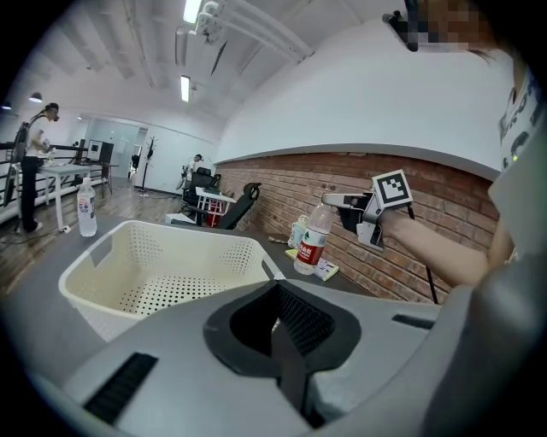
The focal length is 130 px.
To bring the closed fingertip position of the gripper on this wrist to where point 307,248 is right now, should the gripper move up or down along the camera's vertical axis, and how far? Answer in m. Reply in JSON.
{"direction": "down", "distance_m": 0.030}

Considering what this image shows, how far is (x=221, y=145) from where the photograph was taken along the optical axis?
331.6 cm

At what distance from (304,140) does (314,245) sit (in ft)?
2.65

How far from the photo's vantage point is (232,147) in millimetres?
2292

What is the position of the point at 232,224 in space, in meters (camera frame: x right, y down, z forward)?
(-0.362, 0.059, 1.062)

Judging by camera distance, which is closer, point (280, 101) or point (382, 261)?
point (382, 261)

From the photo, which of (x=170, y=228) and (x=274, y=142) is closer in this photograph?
(x=170, y=228)

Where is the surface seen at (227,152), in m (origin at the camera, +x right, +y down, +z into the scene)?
(-1.024, -1.412, 2.552)

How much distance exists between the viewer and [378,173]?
560 mm

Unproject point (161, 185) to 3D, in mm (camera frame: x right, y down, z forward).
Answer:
(-3702, -1036, 3394)

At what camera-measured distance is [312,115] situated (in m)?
0.79

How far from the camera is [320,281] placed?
0.53m

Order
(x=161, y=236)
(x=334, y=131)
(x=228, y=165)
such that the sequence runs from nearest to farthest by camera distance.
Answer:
(x=161, y=236) → (x=334, y=131) → (x=228, y=165)

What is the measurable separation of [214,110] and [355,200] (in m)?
5.12

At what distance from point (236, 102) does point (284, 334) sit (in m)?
4.32

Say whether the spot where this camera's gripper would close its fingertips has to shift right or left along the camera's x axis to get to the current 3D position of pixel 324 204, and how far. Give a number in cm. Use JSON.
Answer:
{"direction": "right", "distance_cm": 11.4}

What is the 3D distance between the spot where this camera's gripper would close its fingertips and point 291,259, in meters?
0.58

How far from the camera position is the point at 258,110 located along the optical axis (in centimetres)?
163.3

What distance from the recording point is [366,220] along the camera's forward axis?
23.1cm

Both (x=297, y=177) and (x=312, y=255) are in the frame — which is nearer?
(x=312, y=255)

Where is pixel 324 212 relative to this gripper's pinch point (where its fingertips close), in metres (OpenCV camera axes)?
(0.115, -0.064, 0.199)

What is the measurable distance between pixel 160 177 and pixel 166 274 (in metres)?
4.77

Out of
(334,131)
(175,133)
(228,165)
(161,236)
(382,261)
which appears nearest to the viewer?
(161,236)

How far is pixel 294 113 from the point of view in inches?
37.76

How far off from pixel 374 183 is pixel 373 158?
573 mm

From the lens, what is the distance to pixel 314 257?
32.3 cm

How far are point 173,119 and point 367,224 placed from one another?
535.3 centimetres
